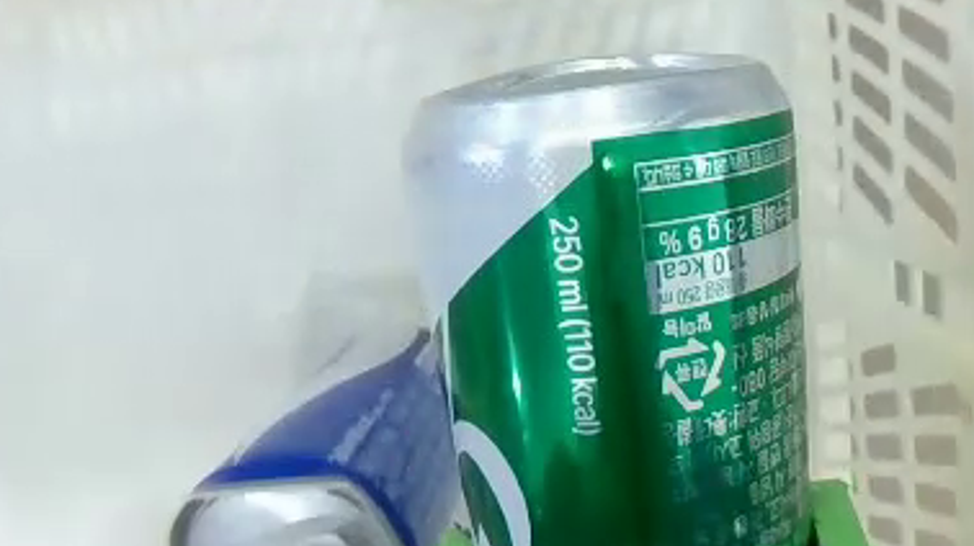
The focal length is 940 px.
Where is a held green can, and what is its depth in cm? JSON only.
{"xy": [642, 431], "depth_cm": 11.0}
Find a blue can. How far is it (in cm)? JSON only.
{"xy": [331, 508], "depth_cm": 16.7}
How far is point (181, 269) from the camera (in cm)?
27.9
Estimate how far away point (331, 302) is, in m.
0.284
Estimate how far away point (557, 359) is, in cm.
10.8
